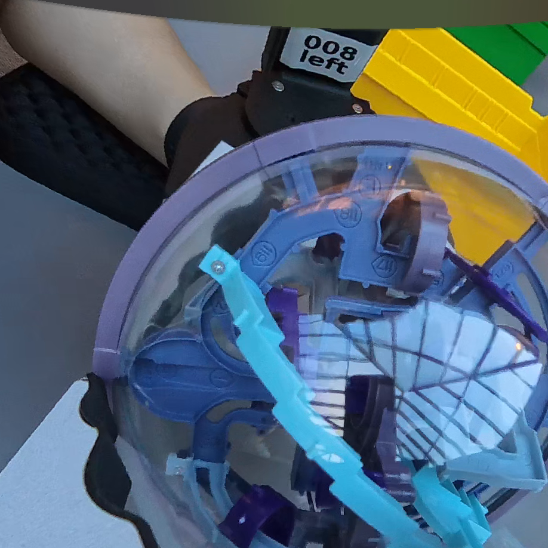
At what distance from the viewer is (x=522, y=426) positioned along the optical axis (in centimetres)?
10.4

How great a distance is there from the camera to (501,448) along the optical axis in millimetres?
103

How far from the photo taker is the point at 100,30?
0.380 metres

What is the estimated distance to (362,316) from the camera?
0.116 meters

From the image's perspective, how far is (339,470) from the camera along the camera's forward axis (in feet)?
0.320

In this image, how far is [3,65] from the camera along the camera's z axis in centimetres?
162.8

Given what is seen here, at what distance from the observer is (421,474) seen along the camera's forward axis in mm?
104

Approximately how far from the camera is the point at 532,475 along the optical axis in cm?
10.2
